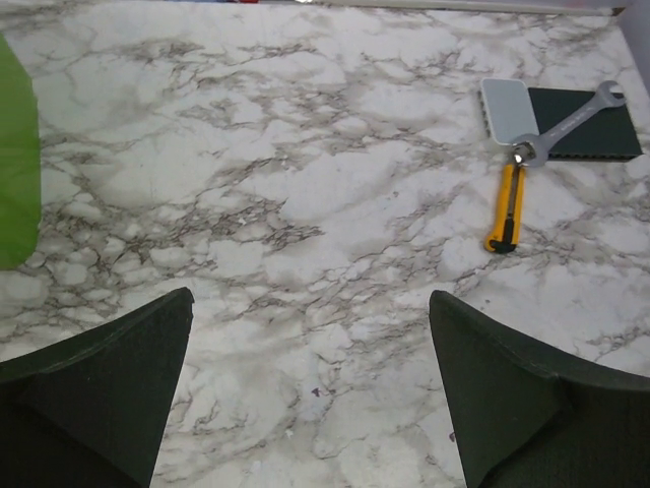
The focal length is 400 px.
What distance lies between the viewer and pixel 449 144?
1.702 ft

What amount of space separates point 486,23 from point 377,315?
18.96 inches

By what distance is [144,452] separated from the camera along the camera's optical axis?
0.363 feet

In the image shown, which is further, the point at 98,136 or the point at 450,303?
the point at 98,136

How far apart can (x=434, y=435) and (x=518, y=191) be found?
0.310 m

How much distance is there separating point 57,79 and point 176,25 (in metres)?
0.153

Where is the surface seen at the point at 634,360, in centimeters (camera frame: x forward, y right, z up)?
(48.2, 37.5, -13.6)

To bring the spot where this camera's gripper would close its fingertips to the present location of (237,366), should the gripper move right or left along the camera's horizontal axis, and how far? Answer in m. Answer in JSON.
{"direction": "left", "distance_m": 0.084}

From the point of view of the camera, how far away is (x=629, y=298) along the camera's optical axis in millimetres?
505

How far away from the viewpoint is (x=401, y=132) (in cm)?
51.0

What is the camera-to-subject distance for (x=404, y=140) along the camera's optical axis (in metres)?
0.508

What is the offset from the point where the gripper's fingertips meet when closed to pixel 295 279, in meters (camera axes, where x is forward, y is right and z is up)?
(0.281, -0.029, -0.014)

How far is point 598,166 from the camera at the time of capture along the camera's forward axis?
21.96 inches

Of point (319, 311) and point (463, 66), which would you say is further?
point (463, 66)

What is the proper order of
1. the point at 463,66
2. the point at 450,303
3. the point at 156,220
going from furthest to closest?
the point at 463,66 → the point at 156,220 → the point at 450,303

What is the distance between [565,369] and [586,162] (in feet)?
1.946

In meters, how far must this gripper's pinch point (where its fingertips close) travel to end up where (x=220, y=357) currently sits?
0.279

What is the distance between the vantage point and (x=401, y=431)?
16.04 inches

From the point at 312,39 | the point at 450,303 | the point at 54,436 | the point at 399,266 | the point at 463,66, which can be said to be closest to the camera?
the point at 54,436

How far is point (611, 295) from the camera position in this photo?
50.2 cm

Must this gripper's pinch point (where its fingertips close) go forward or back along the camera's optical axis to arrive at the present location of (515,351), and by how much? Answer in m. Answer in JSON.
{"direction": "back", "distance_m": 0.061}

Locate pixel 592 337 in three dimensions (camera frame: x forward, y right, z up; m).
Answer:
(0.480, 0.322, -0.107)

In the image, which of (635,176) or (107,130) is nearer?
(107,130)

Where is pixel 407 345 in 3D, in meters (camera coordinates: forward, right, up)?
(0.433, 0.086, -0.105)

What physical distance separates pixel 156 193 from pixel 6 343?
0.640 ft

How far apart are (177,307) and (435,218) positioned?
398 mm

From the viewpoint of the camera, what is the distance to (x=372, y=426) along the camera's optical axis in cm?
40.3
